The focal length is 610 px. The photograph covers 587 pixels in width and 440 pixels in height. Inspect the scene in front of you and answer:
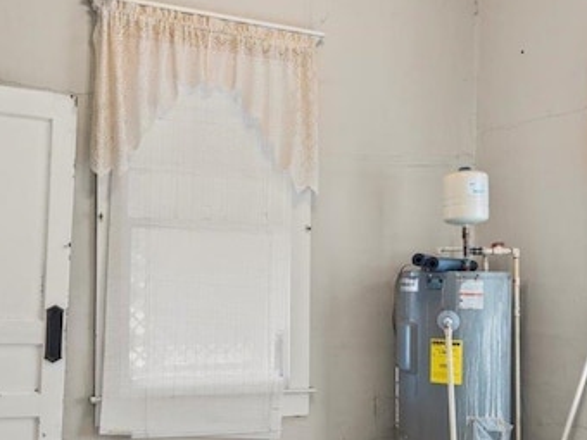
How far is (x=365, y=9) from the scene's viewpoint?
3.42 meters

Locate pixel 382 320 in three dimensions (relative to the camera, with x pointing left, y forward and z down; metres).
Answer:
(-0.47, 3.33, 0.54)

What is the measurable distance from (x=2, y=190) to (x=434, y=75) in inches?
93.5

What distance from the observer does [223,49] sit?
2.97 metres

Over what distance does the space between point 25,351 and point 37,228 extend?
20.5 inches

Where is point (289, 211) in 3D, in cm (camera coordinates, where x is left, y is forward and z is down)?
(3, 306, -4)

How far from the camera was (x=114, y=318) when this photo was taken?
8.62 ft

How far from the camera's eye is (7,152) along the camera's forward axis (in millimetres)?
2466

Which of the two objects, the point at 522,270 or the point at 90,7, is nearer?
the point at 90,7

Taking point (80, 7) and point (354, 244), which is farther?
point (354, 244)

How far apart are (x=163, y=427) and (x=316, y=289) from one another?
1044 millimetres

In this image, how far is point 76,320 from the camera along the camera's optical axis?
2.61 meters

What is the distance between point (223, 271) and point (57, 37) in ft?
4.24

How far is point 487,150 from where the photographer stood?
11.7 feet

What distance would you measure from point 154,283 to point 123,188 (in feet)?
1.48

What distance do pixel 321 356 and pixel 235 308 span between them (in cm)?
59

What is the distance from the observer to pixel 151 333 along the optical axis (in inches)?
106

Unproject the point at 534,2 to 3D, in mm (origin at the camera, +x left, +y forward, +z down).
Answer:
(-1189, 3371, -1082)

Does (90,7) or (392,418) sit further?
(392,418)

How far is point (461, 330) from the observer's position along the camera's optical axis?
2792 mm

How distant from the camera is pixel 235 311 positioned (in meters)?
2.87
